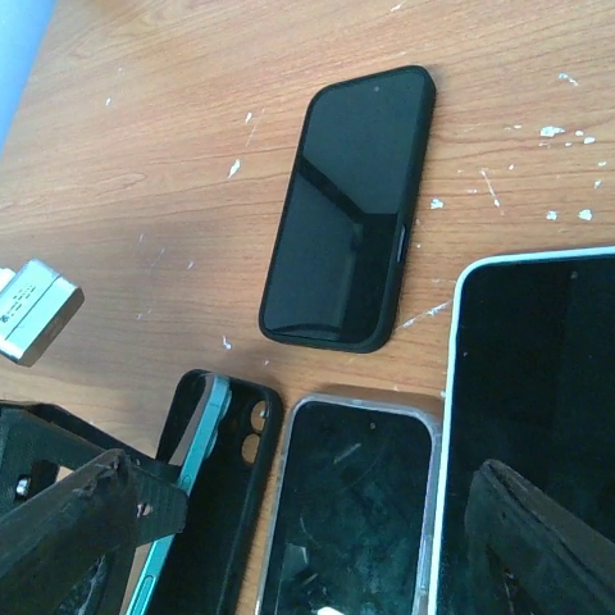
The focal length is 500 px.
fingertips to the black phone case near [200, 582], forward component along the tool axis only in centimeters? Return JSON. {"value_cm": 8.3}
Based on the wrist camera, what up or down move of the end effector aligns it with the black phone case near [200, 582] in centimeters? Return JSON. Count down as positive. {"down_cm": 16.0}
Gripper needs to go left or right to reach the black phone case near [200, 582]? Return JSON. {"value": "left"}
